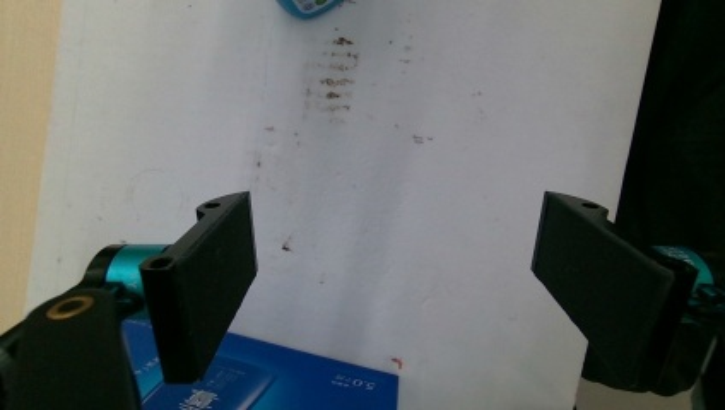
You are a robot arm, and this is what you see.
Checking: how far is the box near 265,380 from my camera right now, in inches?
Looks like 10.5 inches.
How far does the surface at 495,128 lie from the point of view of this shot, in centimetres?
Approximately 29.9 centimetres.
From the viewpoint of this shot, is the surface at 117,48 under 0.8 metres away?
Yes
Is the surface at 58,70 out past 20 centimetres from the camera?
Yes
